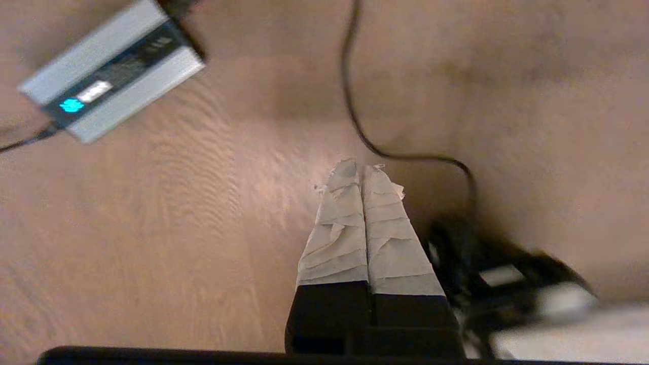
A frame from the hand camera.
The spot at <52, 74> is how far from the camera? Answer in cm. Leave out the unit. 43.6
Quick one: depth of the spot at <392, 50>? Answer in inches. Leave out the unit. 21.2
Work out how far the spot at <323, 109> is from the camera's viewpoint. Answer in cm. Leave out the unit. 57.4
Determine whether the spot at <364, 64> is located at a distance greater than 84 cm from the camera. nope
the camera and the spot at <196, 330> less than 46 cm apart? nope
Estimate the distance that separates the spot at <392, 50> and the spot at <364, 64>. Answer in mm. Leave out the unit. 51
